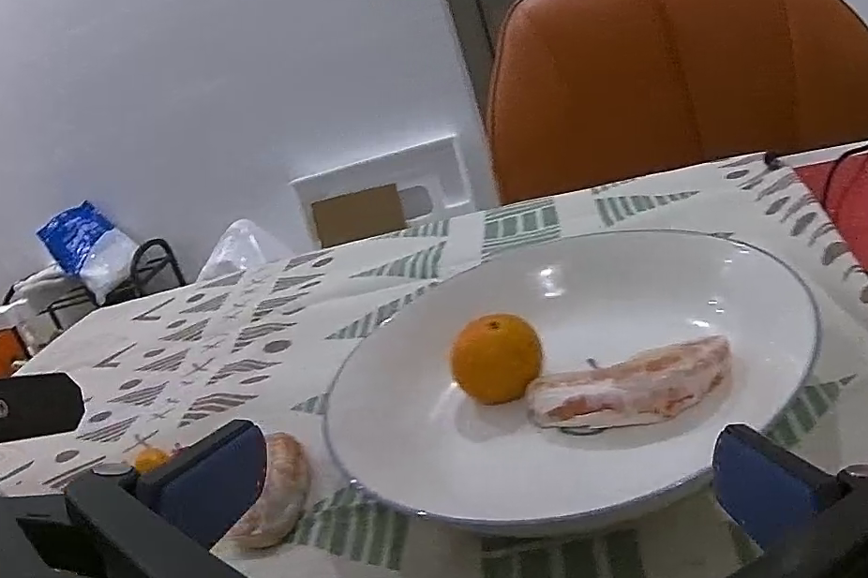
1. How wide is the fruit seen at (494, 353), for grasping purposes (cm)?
4.1 centimeters.
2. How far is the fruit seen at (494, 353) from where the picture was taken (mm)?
309 millimeters.
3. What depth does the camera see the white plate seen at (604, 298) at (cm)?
35.7 centimeters.
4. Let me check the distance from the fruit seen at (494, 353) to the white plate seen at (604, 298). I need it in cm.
7.7 centimeters.
